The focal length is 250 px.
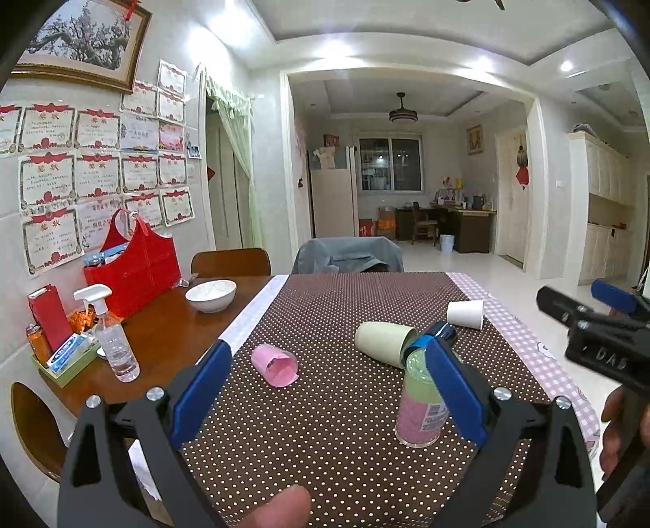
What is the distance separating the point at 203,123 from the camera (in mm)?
1399

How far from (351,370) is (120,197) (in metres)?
1.148

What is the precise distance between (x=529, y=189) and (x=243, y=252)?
3552 millimetres

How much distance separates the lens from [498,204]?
333.8 centimetres

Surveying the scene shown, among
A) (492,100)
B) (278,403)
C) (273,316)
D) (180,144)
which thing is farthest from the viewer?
(492,100)

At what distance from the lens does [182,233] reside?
51.71 inches

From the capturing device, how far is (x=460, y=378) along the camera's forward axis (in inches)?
3.07

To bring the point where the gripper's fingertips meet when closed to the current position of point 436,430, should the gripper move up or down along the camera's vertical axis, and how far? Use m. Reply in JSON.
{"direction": "down", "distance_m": 0.168}

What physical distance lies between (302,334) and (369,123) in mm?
5323

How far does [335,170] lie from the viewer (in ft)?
12.733

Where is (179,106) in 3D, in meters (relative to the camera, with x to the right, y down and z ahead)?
(-0.915, -1.036, 1.098)

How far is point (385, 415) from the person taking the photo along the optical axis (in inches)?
12.86

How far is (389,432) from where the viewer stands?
29.5cm

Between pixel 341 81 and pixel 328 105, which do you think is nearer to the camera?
pixel 341 81

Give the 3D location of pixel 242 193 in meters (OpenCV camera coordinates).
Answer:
(-0.871, -0.823, 2.405)

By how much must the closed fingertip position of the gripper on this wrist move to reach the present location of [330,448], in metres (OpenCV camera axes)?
(0.006, 0.203, 0.146)

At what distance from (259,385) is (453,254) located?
157.57 inches

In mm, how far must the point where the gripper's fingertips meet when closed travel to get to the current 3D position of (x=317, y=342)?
425

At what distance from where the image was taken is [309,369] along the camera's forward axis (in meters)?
0.448

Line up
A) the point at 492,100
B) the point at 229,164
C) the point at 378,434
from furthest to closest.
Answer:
the point at 492,100 > the point at 229,164 > the point at 378,434

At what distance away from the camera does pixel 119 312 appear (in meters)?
0.627

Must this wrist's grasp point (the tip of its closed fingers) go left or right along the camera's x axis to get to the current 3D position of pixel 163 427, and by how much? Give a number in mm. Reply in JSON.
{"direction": "left", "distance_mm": 47}

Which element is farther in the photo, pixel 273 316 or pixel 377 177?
pixel 377 177

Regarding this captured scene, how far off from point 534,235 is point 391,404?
3.473 m

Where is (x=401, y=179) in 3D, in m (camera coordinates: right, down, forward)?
(1.637, -2.007, 4.988)

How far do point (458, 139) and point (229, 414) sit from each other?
5.944 meters

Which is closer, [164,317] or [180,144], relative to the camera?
[164,317]
